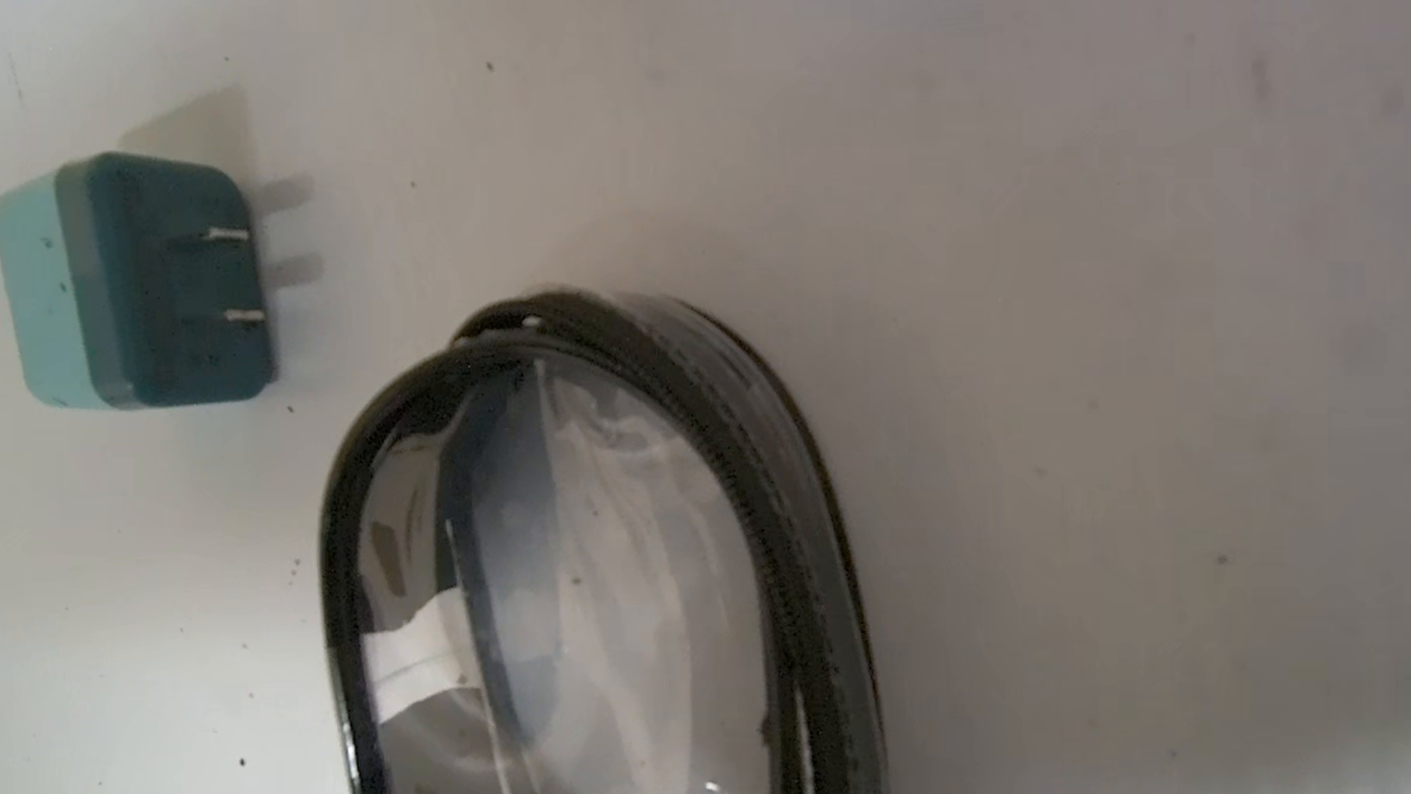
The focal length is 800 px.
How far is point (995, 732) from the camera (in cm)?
10.2
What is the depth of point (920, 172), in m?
0.093
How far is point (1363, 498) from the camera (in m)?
0.080
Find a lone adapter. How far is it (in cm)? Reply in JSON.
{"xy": [136, 301], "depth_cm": 13.7}
